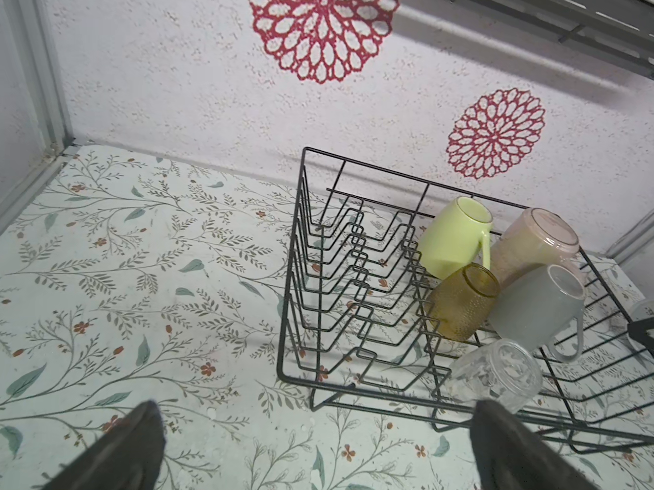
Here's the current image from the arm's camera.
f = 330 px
From the camera's view, if the gripper moved a little rightward, would the space between it and the yellow-green mug get larger or smaller?
A. larger
B. smaller

B.

Tapping the amber tumbler on its left edge sends it which way, toward the centre or away from the centre of the image?
A. toward the centre
B. away from the centre

B.

